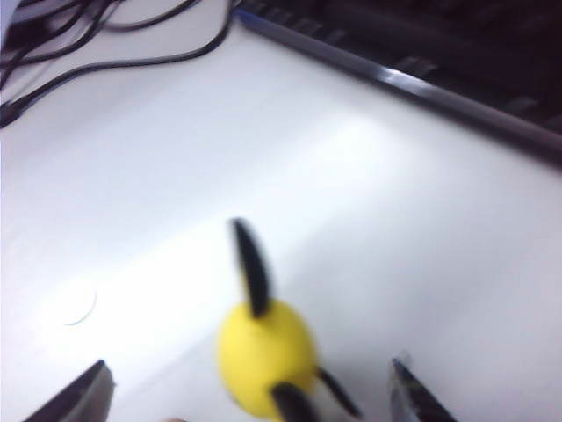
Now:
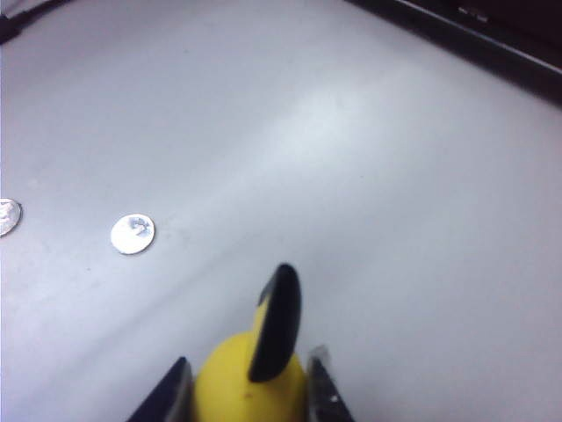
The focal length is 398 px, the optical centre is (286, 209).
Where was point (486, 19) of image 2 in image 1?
[435, 67]
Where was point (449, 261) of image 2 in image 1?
[378, 335]
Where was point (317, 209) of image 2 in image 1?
hidden
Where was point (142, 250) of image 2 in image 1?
[82, 320]
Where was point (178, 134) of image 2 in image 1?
[133, 202]
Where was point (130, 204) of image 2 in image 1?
[80, 274]
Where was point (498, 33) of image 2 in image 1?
[445, 79]
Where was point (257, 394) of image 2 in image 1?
moved
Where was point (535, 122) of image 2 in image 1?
[495, 171]
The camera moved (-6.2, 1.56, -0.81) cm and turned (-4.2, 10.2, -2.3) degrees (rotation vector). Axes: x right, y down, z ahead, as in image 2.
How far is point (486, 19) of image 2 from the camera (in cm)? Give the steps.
In image 1: (435, 67)
Lens distortion: small
Without the rotation = (435, 67) rotated by (4.2, -10.2, 2.3) degrees = (367, 46)
Disparity in x = 367 - 486 = -119 px
Pixels from centre = 367 - 286 = 81 px
Depth = (focal length * move right - pixels from centre * move ahead) / disparity = (398 * (-6.2) - 81 * (-0.81)) / (-119) = (-2467.6 - (-65.61)) / (-119) = -2401.99 / (-119) = 20.2 cm
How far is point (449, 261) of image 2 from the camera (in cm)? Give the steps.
In image 1: (378, 335)
Lens distortion: small
Without the rotation = (378, 335) rotated by (4.2, -10.2, 2.3) degrees = (300, 303)
Disparity in x = 300 - 449 = -149 px
Pixels from centre = 300 - 286 = 14 px
Depth = (focal length * move right - pixels from centre * move ahead) / disparity = (398 * (-6.2) - 14 * (-0.81)) / (-149) = (-2467.6 - (-11.34)) / (-149) = -2456.26 / (-149) = 16.5 cm
